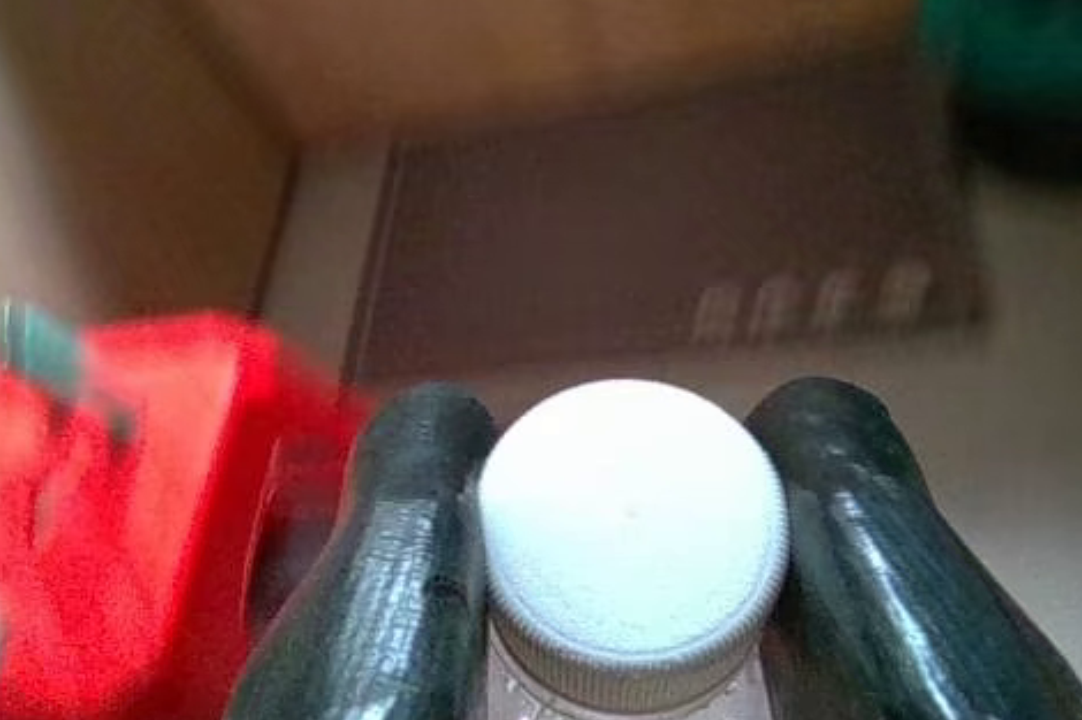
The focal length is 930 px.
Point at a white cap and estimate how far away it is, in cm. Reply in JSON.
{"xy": [629, 500], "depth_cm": 8.2}
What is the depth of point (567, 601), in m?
0.077
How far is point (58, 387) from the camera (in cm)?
63.9
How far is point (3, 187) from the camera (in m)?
0.947
